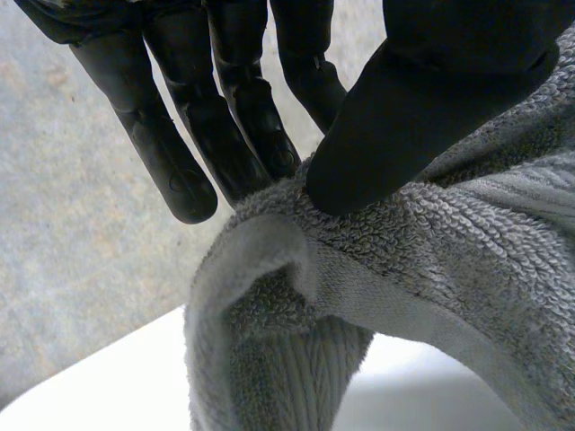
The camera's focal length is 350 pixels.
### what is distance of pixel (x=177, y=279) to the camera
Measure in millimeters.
The camera is 614 millimeters from pixel (x=177, y=279).

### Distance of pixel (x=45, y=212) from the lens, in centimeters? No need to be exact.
Roughly 54 centimeters from the viewpoint.

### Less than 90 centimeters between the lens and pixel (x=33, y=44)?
yes

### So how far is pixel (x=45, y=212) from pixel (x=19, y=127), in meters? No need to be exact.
It's about 0.13 meters.

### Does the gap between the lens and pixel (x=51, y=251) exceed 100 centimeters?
no

